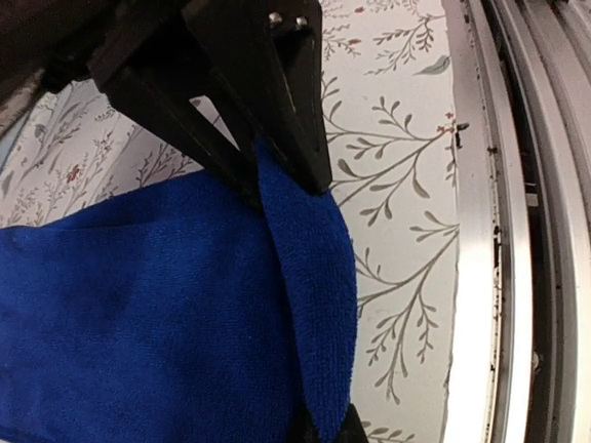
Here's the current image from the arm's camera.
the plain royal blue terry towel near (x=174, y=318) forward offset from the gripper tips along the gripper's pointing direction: 0.038 m
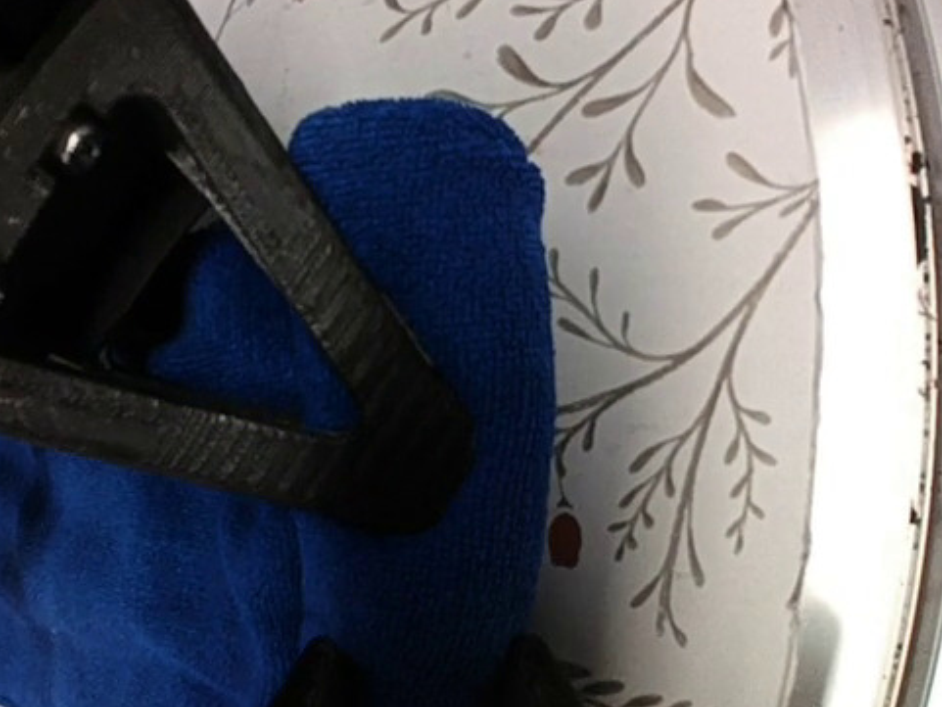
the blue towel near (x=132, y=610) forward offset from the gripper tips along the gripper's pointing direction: 0.021 m
